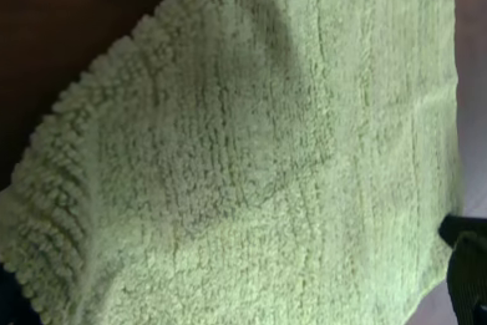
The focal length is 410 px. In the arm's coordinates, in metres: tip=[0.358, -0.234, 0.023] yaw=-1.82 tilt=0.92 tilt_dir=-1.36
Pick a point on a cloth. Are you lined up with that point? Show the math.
Cloth: pixel (231, 194)
Where the gripper would land if it went straight down: (171, 219)
Error right in the picture: about 0.023 m
Error up in the picture: about 0.003 m
Picture right, in the arm's axes = (cos(yaw), sin(yaw)) = (cos(-1.82), sin(-1.82)) = (-0.247, -0.969)
Picture up, in the arm's axes = (-sin(yaw), cos(yaw)) = (0.969, -0.247)
Move = error right * picture right + error up * picture up = 0.023 * (-0.247, -0.969) + 0.003 * (0.969, -0.247) = (-0.003, -0.023) m
Target = tip + move = (0.358, -0.234) + (-0.003, -0.023) = (0.355, -0.257) m
Length of the move = sqrt((-0.003)^2 + (-0.023)^2) = 0.023 m
Lined up (within 0.02 m)? 0.023 >= 0.02, so no
